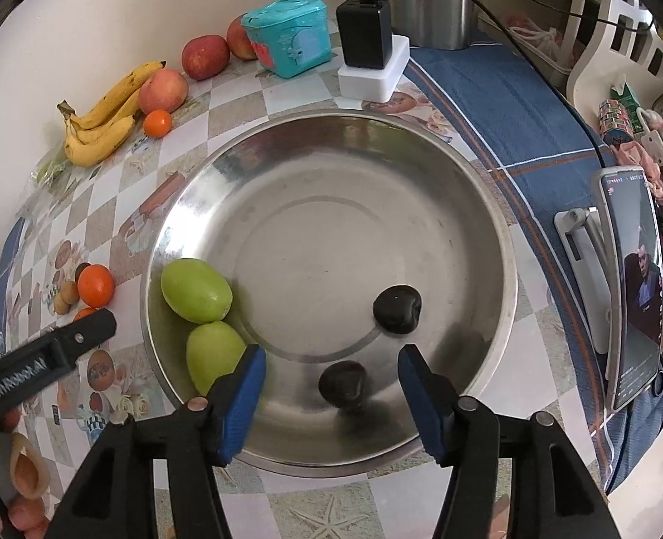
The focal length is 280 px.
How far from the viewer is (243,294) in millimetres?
179

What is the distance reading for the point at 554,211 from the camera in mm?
163

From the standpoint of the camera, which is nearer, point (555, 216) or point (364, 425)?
point (364, 425)

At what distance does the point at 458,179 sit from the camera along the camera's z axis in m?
0.153

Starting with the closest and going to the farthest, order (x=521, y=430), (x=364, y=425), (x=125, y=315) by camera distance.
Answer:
1. (x=521, y=430)
2. (x=364, y=425)
3. (x=125, y=315)

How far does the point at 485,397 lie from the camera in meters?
0.133

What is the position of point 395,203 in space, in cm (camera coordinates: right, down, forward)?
(4.4, -4.5, 18.3)

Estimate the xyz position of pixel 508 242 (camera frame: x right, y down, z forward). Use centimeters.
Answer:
(9.5, -1.5, 12.8)

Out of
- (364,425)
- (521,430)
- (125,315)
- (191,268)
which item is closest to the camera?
(521,430)

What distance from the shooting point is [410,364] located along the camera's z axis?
0.314ft

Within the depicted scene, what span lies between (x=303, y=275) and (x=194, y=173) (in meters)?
0.116

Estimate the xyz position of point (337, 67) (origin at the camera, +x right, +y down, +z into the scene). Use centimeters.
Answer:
(0.7, -23.2, 25.8)

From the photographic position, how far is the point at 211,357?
13.3 cm

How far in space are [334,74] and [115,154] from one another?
12.53 inches

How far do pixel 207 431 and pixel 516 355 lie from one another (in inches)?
6.52

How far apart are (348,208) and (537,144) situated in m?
0.193

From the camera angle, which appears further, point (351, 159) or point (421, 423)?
point (351, 159)

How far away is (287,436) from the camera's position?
13.2 centimetres

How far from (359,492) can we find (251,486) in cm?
6.9

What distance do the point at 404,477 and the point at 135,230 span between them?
11.80 inches

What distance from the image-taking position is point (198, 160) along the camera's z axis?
23.3cm

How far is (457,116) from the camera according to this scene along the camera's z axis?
0.677 feet

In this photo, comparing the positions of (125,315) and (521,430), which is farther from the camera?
(125,315)
